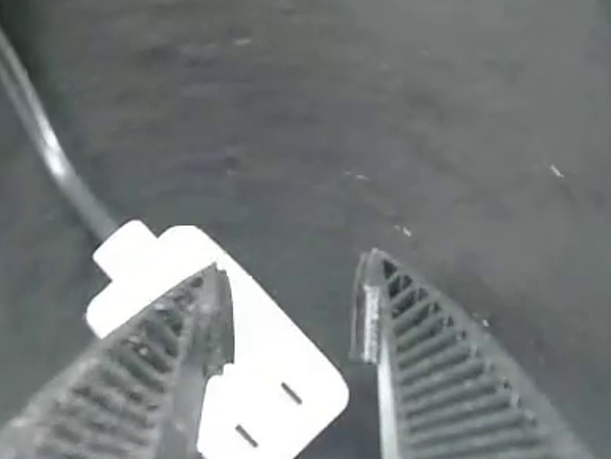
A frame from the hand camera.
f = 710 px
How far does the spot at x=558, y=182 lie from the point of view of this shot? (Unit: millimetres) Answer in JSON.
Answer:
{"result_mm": 167}
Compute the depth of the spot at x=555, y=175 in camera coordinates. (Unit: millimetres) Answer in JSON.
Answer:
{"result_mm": 167}
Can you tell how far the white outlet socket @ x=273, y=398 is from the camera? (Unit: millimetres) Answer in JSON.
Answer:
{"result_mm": 161}
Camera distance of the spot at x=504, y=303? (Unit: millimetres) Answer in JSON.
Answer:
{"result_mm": 166}
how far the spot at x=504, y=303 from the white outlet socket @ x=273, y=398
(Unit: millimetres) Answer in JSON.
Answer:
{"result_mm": 57}
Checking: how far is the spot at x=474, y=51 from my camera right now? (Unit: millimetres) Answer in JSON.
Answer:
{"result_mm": 167}
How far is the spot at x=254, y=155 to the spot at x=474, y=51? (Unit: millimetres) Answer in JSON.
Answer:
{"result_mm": 57}
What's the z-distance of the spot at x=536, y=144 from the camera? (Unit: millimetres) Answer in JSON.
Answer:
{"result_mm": 167}
